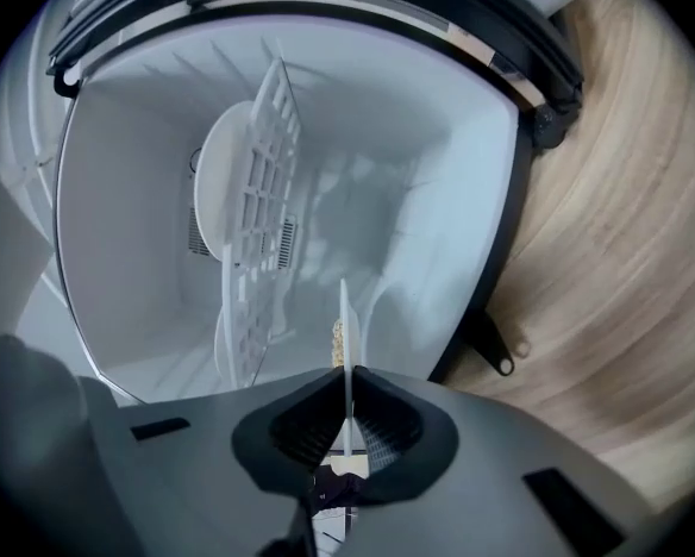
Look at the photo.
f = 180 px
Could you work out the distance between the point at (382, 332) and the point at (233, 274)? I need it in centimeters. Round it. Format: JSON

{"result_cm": 19}

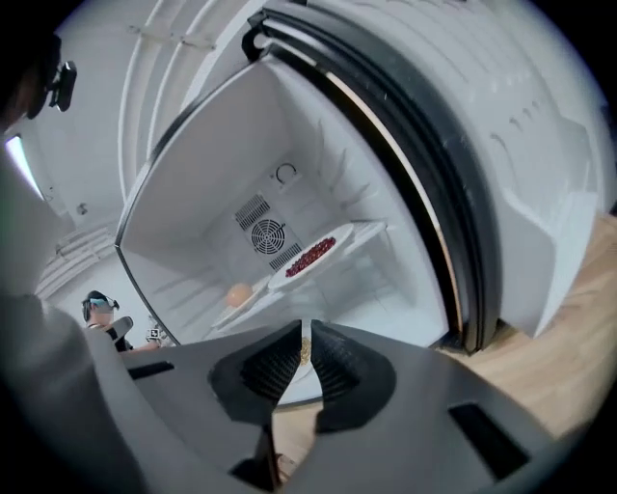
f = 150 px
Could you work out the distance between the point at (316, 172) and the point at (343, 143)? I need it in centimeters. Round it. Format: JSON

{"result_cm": 16}

